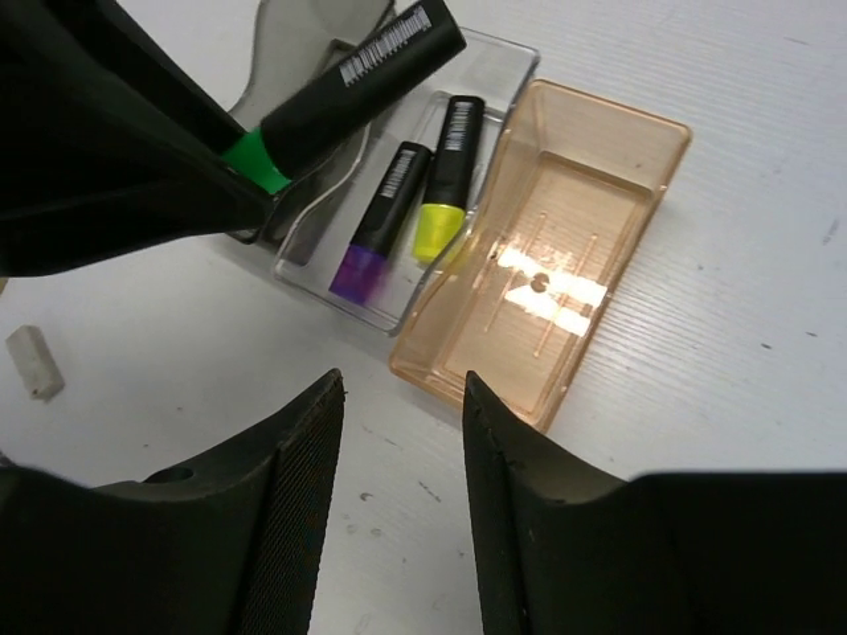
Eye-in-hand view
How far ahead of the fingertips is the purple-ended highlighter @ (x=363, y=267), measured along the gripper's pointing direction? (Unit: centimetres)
14.0 cm
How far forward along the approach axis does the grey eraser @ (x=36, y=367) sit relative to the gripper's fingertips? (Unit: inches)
5.0 in
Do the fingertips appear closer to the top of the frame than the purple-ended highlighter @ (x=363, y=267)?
no
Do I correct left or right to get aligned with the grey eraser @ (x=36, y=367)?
left
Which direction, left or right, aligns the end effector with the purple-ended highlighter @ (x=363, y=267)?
left
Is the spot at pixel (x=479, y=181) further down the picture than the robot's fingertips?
no
